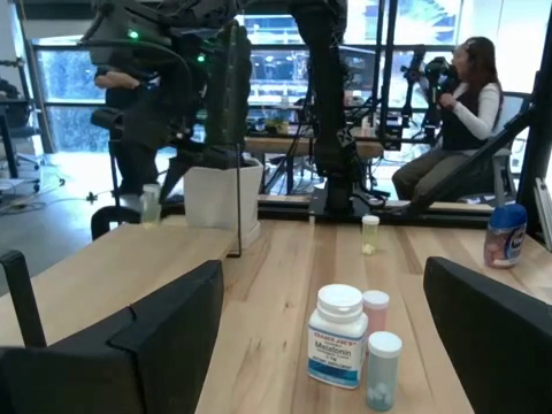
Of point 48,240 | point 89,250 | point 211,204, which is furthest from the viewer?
point 48,240

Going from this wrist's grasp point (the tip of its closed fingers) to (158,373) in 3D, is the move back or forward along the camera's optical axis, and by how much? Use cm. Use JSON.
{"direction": "back", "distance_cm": 4.3}

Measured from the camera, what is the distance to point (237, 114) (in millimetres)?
591

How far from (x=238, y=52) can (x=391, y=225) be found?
0.431 metres

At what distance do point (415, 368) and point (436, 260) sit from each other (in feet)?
0.994

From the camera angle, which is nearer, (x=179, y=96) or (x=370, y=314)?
(x=370, y=314)

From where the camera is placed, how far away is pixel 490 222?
1.819 feet

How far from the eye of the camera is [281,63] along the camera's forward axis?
369.5cm

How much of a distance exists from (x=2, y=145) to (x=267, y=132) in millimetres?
3015

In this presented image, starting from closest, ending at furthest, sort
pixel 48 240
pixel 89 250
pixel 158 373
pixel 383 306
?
1. pixel 158 373
2. pixel 383 306
3. pixel 89 250
4. pixel 48 240

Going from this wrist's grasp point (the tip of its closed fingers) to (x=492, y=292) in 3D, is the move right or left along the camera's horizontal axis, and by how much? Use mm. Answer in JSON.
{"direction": "right", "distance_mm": 32}

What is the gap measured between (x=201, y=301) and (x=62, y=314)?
359mm

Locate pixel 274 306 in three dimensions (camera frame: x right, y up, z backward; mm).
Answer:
(-2, -124, -463)

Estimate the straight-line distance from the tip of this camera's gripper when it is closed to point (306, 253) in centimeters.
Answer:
51.3

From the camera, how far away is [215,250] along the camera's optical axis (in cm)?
52.0

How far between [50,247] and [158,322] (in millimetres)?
3171

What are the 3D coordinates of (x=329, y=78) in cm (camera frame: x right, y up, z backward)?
(9.5, 22.6, -65.5)

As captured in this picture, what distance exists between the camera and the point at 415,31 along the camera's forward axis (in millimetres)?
3863

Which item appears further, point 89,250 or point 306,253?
point 306,253

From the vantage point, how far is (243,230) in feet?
2.054

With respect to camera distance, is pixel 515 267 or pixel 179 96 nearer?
pixel 179 96

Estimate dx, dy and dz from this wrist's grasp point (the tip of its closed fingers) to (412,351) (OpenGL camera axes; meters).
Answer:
(0.126, -0.129, -0.267)

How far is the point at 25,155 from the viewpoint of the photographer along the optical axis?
411.5 cm

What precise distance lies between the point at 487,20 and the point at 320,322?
444.9cm

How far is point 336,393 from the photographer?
0.324 metres

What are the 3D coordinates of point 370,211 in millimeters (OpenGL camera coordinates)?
(197, -9, -766)

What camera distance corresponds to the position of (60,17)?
14.389 feet
